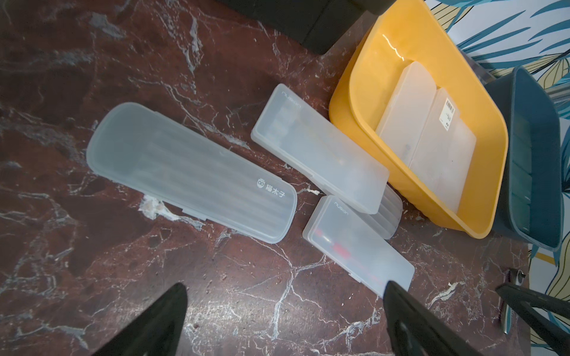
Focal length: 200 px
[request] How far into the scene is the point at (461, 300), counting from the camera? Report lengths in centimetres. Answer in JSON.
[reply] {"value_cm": 40.8}
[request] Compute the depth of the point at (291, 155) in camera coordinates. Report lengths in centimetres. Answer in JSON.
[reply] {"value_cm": 23.2}
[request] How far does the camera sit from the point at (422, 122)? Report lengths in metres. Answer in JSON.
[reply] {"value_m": 0.357}
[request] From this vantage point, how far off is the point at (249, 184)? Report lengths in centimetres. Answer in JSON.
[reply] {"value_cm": 23.7}
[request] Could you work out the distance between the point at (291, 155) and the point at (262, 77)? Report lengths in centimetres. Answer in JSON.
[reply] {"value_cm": 11.8}
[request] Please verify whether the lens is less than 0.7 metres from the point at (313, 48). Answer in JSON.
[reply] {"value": true}
